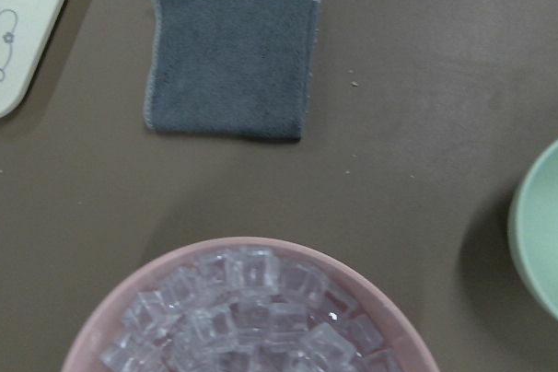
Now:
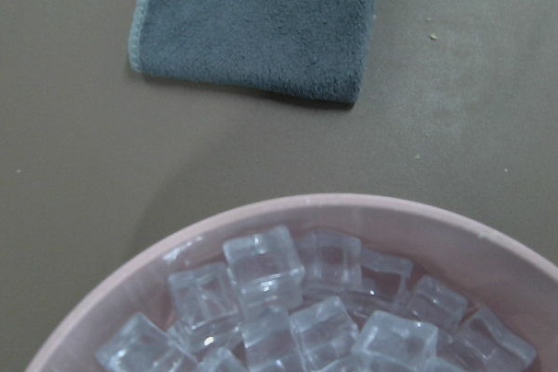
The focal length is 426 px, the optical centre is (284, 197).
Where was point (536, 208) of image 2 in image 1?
[433, 201]
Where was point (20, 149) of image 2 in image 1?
[79, 187]
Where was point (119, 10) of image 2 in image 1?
[136, 86]
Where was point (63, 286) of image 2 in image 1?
[113, 276]
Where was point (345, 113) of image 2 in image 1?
[294, 145]
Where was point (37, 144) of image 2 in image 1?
[89, 183]
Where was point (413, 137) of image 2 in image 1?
[343, 158]
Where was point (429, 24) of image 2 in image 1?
[351, 75]
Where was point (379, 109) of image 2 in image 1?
[318, 139]
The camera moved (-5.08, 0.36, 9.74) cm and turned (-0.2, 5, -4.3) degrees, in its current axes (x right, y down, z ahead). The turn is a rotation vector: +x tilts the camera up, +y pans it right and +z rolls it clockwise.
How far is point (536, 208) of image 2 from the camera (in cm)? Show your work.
Same point in image 1: (433, 201)
Lens distortion: small
Corrected for the turn = (433, 201) rotated by (0.2, -5, 4.3) degrees = (392, 209)
Disparity in x = 392 - 536 = -144 px
Pixels from centre = 392 - 284 = 108 px
Depth = (focal length * move right - pixels from centre * move ahead) / disparity = (426 * (-5.08) - 108 * 9.74) / (-144) = (-2164.08 - 1051.92) / (-144) = -3216 / (-144) = 22.3 cm
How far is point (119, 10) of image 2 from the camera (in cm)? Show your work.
Same point in image 1: (136, 86)
Lens distortion: small
Corrected for the turn = (136, 86) rotated by (0.2, -5, 4.3) degrees = (102, 68)
Disparity in y = 68 - 10 = 58 px
Pixels from centre = 68 - 197 = -129 px
Depth = (focal length * move down - pixels from centre * move ahead) / disparity = (426 * 0.36 - (-129) * 9.74) / 58 = (153.36 - (-1256.46)) / 58 = 1409.82 / 58 = 24.3 cm
